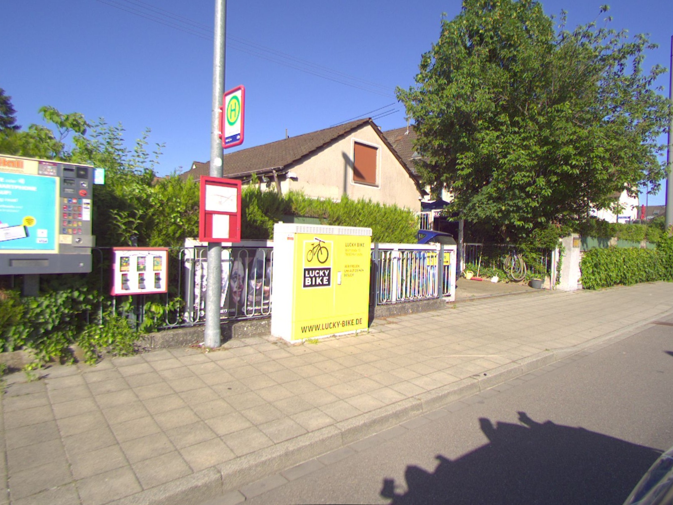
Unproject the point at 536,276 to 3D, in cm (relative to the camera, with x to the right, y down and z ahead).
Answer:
(620, 72, 1287)

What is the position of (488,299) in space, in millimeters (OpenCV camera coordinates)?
(3552, 1041, 9726)

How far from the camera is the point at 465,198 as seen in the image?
1360cm

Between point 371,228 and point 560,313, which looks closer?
point 371,228

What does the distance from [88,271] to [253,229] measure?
2.26 metres

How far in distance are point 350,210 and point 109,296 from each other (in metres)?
3.97

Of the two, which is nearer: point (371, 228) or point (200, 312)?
point (200, 312)

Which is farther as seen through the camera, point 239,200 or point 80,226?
point 239,200

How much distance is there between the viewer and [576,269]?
12.5 meters

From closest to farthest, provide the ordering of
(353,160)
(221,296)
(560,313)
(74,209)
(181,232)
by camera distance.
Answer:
(74,209) → (181,232) → (221,296) → (560,313) → (353,160)

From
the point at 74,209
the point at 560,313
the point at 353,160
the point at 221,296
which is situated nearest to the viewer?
the point at 74,209

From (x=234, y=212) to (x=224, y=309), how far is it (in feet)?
4.24

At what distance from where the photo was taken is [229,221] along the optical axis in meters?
5.10

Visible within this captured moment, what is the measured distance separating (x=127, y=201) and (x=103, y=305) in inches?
44.8

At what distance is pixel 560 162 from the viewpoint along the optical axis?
10.7 meters

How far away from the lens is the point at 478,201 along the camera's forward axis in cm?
1237

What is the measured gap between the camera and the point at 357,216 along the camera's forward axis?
7.28m

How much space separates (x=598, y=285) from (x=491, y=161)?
5139 mm

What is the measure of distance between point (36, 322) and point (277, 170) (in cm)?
849

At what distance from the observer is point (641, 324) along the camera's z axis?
8.38m

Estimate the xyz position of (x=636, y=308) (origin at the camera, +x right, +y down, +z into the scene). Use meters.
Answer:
(7.24, 1.30, 10.02)

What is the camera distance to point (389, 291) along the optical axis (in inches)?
315

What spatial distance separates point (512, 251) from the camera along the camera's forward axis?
1377cm
